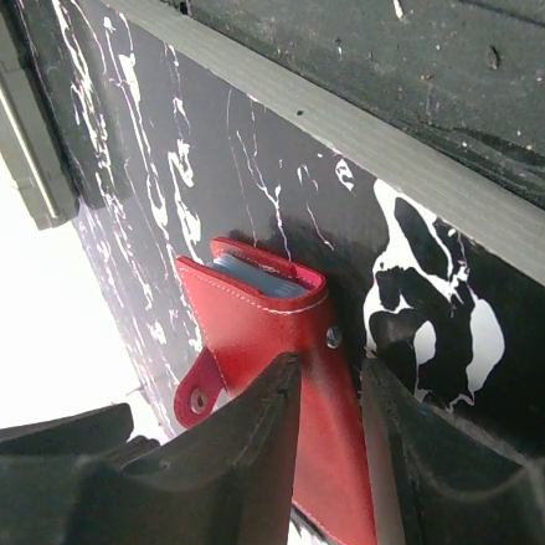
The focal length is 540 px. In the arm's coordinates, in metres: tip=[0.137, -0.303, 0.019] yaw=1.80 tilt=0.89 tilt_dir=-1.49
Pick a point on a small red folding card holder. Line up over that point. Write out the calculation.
Small red folding card holder: pixel (257, 325)
Spot straight below the gripper: (329, 366)
Error right in the picture ≈ -0.023 m
Error up in the picture ≈ 0.003 m
Picture right, in the arm's axes = (cos(yaw), sin(yaw)) = (cos(1.80), sin(1.80)) = (-0.227, 0.974)
Picture up, in the arm's axes = (-sin(yaw), cos(yaw)) = (-0.974, -0.227)
Move = error right × picture right + error up × picture up = -0.023 × (-0.227, 0.974) + 0.003 × (-0.974, -0.227) = (0.002, -0.023) m
Target = tip + move = (0.137, -0.303) + (0.002, -0.023) = (0.139, -0.326) m
Distance to move = √(0.002² + (-0.023)²) = 0.023 m
Lined up before moving (within 0.02 m)? 0.023 ≥ 0.02, so no
